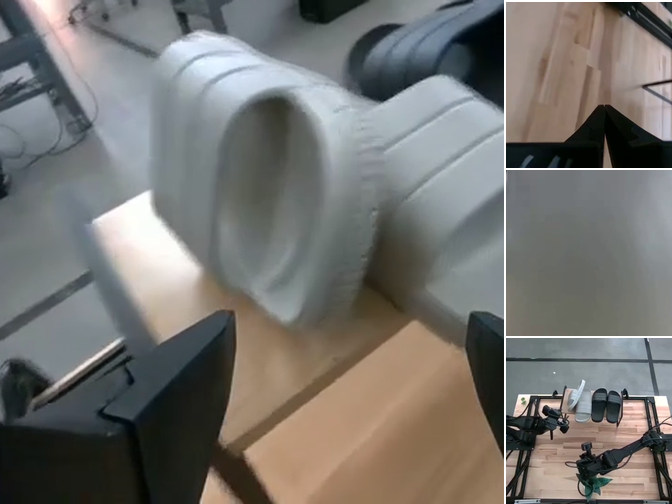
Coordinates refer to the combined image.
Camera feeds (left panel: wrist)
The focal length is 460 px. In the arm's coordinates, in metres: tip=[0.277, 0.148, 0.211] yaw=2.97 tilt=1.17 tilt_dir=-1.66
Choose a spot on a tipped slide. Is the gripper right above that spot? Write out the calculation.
Tipped slide: at (274, 196)
Spot straight below the gripper: (381, 441)
Error right in the image ≈ -0.031 m
Error up in the image ≈ 0.084 m
Image right, in the arm's axes = (cos(yaw), sin(yaw)) = (cos(2.97), sin(2.97)) = (-0.985, 0.171)
Image up, in the arm's axes = (-sin(yaw), cos(yaw)) = (-0.171, -0.985)
Move = error right * image right + error up * image up = -0.031 * (-0.985, 0.171) + 0.084 * (-0.171, -0.985) = (0.016, -0.088) m
Target = tip + move = (0.277, 0.148) + (0.016, -0.088) = (0.293, 0.060) m
Distance to move = sqrt(0.016^2 + (-0.088)^2) = 0.089 m
Lined up (within 0.02 m)? 0.089 >= 0.02, so no
